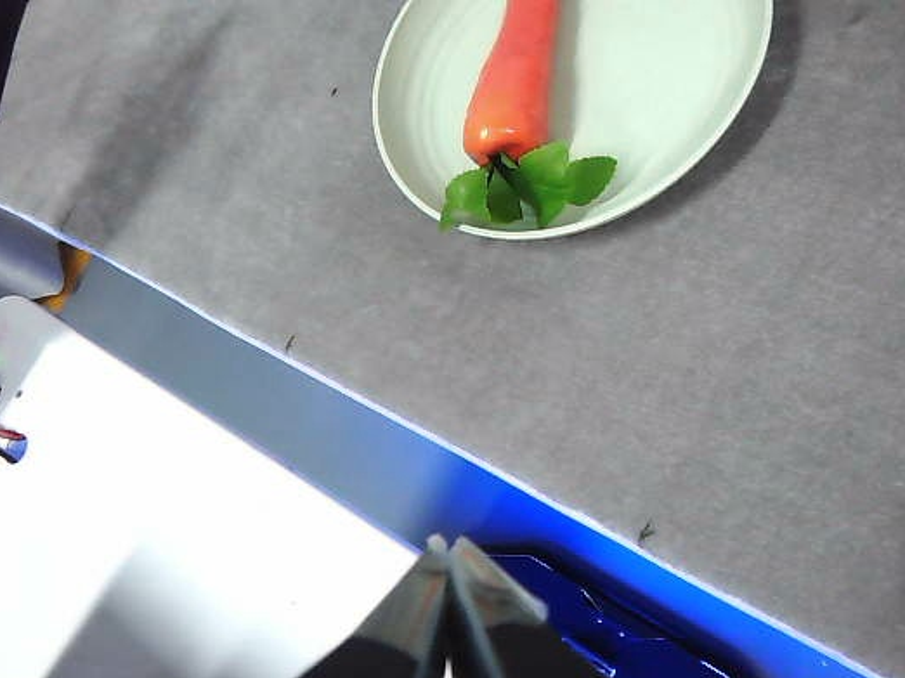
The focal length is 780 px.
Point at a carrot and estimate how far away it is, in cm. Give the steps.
Location: (508, 111)
Opposite edges: (480, 79), (550, 84)
Size in pixels = sqrt((550 - 480)^2 + (84 - 79)^2) = 70 px
Physical size ≈ 3.4 cm
Distance = focal length * physical size / size in pixels = 780 * 3.4 / 70 = 37.9 cm
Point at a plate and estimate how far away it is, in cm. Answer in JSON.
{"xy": [654, 77], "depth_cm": 38.0}
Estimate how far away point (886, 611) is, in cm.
28.8
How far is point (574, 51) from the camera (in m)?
0.404
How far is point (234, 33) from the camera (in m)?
0.510
